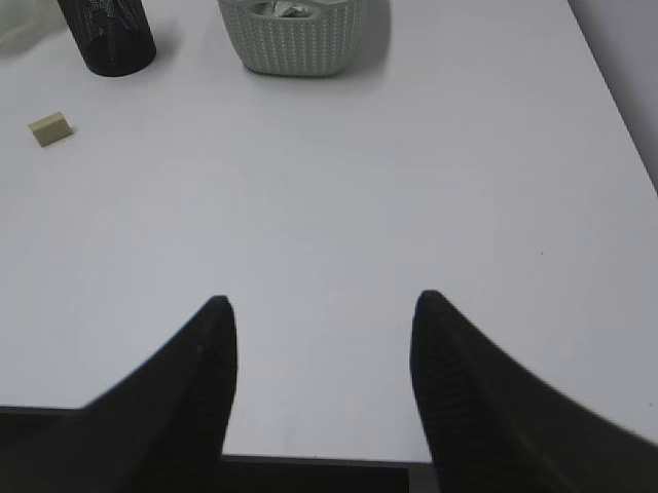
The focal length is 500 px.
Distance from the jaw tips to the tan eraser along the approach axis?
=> 37.3 cm
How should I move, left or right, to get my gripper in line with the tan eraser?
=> left
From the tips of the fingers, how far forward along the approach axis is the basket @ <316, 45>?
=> 42.2 cm
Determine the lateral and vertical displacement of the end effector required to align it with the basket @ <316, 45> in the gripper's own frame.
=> left 0.2 cm, then up 3.1 cm
